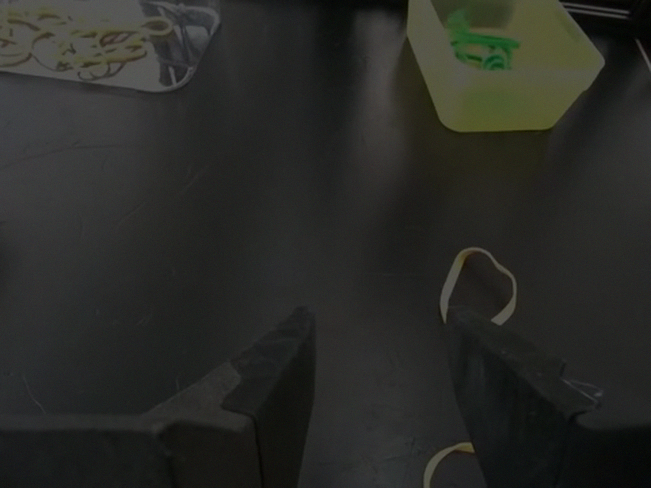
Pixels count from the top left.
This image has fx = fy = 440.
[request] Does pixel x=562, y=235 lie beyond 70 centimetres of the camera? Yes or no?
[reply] no
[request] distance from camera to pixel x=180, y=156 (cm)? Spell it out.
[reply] thirty-five centimetres
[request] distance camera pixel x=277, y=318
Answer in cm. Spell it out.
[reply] twenty-eight centimetres
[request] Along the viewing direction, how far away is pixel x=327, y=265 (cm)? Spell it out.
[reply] thirty centimetres
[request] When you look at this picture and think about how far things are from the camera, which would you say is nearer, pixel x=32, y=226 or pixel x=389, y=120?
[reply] pixel x=32, y=226
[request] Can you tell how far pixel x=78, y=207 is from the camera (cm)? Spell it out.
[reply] thirty-two centimetres
